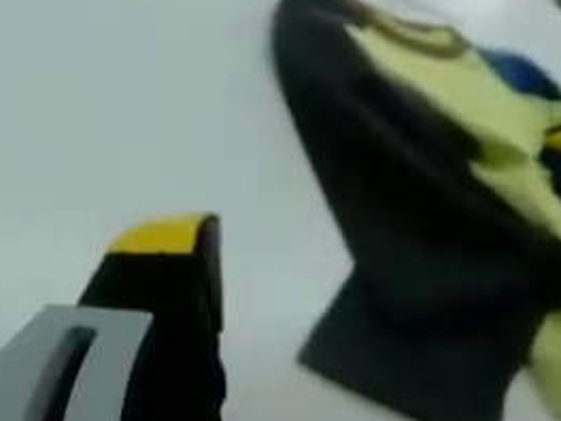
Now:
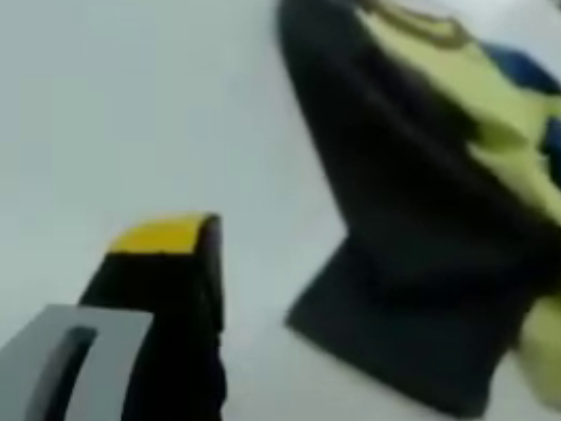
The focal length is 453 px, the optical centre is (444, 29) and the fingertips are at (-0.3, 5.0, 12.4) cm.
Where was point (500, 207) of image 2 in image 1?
[505, 227]
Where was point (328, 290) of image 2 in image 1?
[338, 327]
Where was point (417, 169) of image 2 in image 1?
[419, 194]
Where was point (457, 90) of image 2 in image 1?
[457, 108]
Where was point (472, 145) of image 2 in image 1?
[474, 164]
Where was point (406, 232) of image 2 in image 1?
[411, 259]
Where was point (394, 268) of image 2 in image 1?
[400, 297]
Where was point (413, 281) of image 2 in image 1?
[421, 309]
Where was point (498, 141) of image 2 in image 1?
[499, 158]
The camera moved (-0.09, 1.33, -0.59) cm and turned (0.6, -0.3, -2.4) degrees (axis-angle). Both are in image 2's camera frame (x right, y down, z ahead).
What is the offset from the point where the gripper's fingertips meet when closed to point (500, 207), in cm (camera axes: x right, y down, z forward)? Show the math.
In image 1: (505, 227)
Lens distortion: too large to triangulate
Estimated depth ≈ 20.8 cm
Right of the camera ≈ 2.7 cm
Down from the camera ≈ 8.7 cm
From the fingertips = (right, down, depth) - fingertips = (2.7, 8.7, 20.8) - (-0.3, 5.0, 12.4) = (3.0, 3.7, 8.4) cm
Between the fingers? no
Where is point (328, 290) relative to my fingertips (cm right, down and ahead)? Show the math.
In image 1: (338, 327)
Lens distortion: too large to triangulate
Estimated depth ≈ 15.3 cm
Right of the camera ≈ -4.6 cm
Down from the camera ≈ 10.3 cm
From the fingertips = (right, down, depth) - fingertips = (-4.6, 10.3, 15.3) - (-0.3, 5.0, 12.4) = (-4.3, 5.3, 2.9) cm
Between the fingers? no
